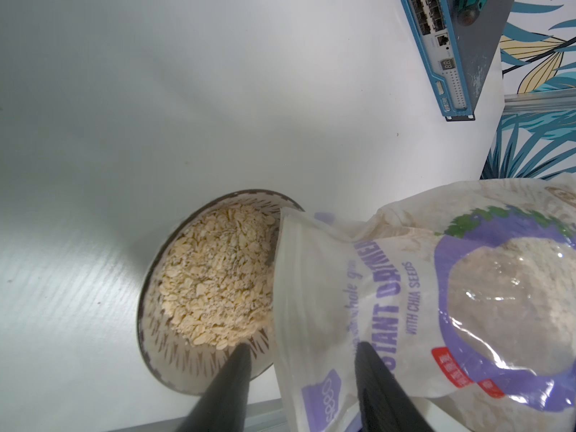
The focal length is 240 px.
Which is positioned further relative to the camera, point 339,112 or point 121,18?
point 339,112

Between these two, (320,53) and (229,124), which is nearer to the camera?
(229,124)

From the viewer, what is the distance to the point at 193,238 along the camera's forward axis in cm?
14.1

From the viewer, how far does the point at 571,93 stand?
1.800 ft

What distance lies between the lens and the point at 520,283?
102 mm

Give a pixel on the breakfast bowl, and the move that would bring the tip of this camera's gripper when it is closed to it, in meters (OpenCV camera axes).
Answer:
(166, 359), offset (-0.068, 0.019, 0.033)

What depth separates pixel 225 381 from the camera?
0.245 ft

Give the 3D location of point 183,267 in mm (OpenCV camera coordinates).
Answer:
(-59, 27, 142)

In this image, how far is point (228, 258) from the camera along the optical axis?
0.15 metres

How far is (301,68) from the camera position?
0.655ft

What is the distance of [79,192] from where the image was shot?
0.435 feet

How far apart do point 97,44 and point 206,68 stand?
0.175ft

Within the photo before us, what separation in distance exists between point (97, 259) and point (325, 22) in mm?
234

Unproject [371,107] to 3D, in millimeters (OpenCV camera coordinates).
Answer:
(95, -115, 269)

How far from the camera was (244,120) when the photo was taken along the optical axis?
7.04 inches

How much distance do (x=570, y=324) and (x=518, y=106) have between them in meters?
0.80

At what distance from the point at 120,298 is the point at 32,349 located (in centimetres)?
4.1

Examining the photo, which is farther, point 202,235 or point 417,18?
point 417,18
